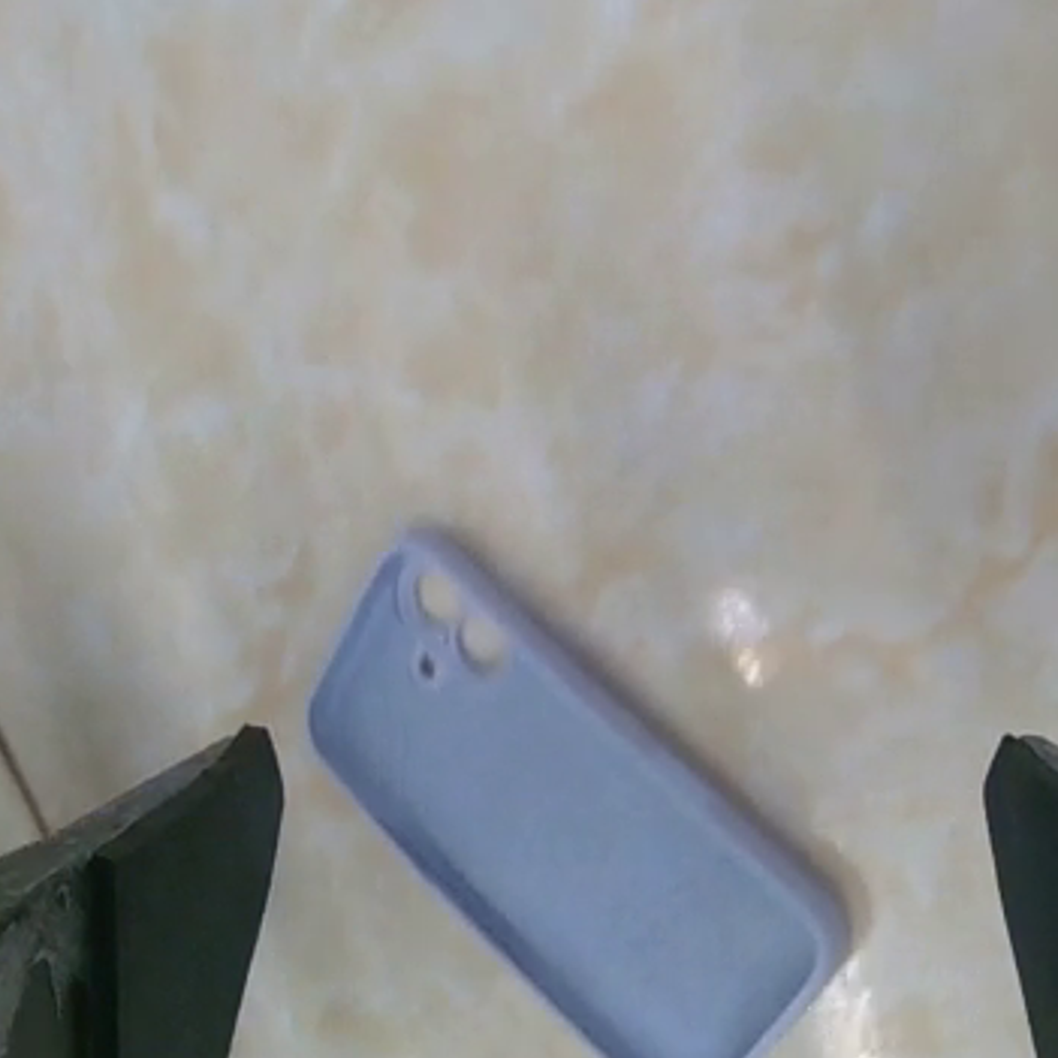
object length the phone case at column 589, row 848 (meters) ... 0.155
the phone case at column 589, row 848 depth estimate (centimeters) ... 32.7
